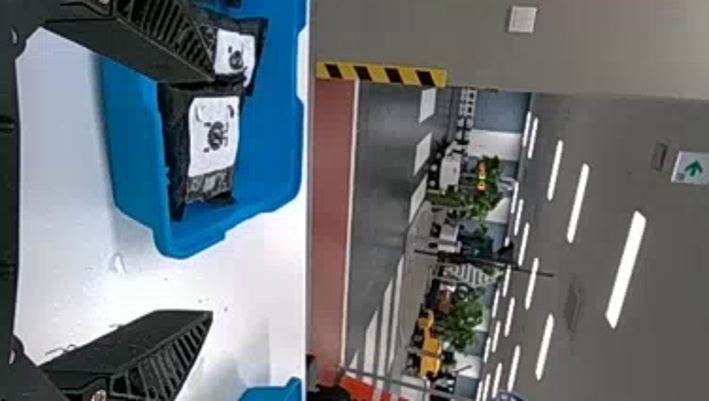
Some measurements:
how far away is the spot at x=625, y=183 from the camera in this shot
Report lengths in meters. around 4.523 m
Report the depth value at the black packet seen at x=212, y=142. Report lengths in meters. around 0.353 m
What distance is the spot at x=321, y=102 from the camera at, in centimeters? around 286.9 cm
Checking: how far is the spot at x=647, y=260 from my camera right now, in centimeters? around 373.2 cm
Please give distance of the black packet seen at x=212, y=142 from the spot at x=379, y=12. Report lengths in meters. around 2.220 m
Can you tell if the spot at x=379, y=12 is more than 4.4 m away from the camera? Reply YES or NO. NO
